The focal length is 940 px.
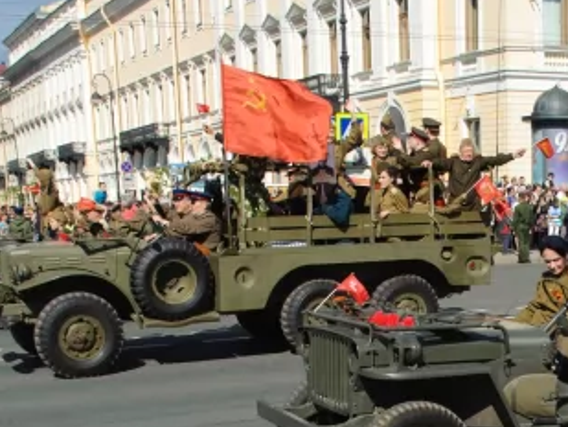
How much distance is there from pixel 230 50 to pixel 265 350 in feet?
129

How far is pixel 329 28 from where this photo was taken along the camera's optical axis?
3965cm

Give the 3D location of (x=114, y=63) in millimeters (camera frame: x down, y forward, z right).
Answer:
(-10612, 68146, -11993)

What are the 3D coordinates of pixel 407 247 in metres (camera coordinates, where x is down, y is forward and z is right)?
(0.40, 10.85, 1.44)

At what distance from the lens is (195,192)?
36.5 ft

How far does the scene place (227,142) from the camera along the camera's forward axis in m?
9.95

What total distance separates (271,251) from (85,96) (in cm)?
6650

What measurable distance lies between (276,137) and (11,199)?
56.2 metres

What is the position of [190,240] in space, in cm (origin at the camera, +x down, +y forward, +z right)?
(31, 1068, -106)

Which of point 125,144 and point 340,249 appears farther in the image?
point 125,144

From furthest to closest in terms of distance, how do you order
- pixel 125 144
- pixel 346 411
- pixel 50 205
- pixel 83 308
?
pixel 125 144 > pixel 50 205 > pixel 83 308 > pixel 346 411

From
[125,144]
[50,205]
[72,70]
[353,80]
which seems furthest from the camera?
[72,70]

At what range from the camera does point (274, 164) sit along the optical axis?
10699mm

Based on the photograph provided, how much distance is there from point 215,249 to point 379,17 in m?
25.7

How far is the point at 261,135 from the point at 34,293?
2.95 meters

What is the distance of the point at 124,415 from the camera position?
325 inches

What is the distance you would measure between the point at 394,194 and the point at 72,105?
69.4 metres

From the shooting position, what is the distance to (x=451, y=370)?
517cm

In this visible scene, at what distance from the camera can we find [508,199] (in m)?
24.5

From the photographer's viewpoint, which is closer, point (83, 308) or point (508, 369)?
point (508, 369)

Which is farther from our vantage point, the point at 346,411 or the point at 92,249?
the point at 92,249

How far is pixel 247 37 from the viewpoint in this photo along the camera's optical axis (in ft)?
155

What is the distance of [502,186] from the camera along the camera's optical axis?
25.7 metres
